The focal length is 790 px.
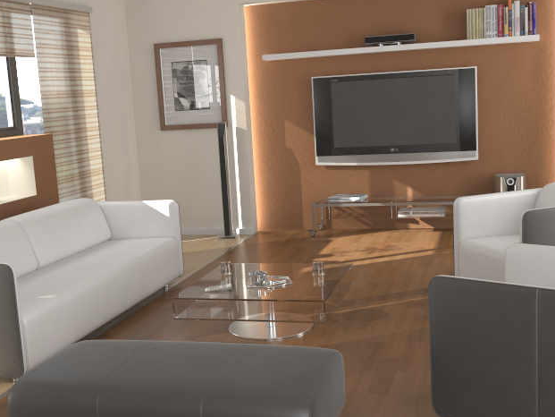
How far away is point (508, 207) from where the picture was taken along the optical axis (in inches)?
215

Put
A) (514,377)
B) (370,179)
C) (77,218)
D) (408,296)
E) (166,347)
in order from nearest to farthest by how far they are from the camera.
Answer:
(514,377) → (166,347) → (408,296) → (77,218) → (370,179)

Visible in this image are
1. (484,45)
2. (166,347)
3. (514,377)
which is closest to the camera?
(514,377)

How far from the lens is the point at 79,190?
7.15m

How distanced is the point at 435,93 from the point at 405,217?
3.99 feet

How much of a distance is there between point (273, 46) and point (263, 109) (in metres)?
0.65

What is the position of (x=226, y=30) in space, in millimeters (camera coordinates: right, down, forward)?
(-508, -1767, 7914)

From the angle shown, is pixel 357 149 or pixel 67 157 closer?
pixel 67 157

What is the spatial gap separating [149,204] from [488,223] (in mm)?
2522

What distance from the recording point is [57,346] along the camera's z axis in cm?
437

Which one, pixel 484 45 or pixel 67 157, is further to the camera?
pixel 484 45

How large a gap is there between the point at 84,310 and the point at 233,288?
2.93 feet

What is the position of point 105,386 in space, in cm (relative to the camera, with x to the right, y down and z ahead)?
(-68, 70, 312)

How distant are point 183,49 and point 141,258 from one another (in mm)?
3248

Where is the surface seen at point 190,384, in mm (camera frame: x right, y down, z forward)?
(-336, 680, 3055)

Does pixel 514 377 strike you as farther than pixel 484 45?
No

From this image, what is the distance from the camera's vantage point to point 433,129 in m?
7.70

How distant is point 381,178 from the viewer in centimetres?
799

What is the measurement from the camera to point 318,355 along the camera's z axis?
3306 mm

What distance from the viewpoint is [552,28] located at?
7.36 meters

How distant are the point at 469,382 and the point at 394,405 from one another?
0.50 m

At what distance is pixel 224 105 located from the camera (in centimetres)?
802

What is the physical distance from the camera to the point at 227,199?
7.95 meters
